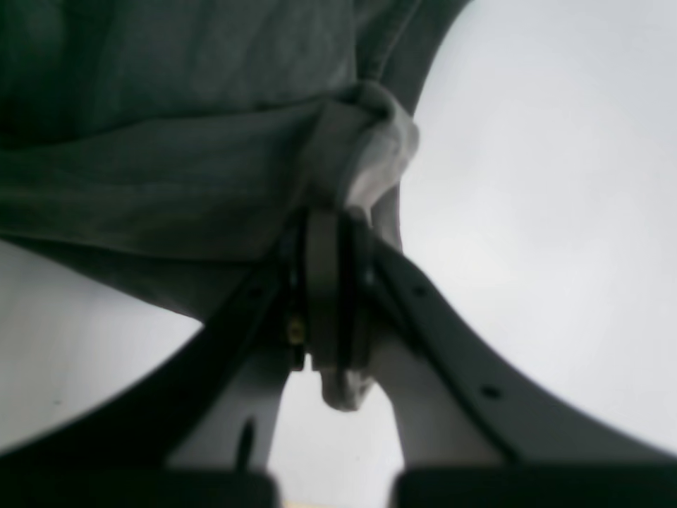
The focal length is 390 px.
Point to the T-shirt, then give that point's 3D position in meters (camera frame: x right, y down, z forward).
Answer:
(134, 141), at (-0.081, -0.044, 0.152)

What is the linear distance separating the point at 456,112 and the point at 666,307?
0.148 meters

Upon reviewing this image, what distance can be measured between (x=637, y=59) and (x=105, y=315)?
0.283 metres

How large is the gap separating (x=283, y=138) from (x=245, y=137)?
15mm

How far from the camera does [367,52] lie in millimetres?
152

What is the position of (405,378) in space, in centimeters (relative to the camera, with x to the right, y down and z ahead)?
(1.3, 2.5, 7.8)

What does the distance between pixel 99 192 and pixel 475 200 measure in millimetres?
163

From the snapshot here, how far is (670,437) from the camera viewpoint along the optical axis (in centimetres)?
20.7

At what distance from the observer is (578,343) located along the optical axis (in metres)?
0.198

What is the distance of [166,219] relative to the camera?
0.496 feet

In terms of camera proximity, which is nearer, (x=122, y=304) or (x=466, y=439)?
(x=466, y=439)

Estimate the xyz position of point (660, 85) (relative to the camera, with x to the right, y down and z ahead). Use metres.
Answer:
(0.153, -0.080, 0.182)

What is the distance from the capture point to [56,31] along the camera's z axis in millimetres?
151

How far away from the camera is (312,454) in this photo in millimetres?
204

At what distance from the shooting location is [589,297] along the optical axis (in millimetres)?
195

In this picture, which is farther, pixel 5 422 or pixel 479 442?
pixel 5 422

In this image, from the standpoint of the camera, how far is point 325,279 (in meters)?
0.092
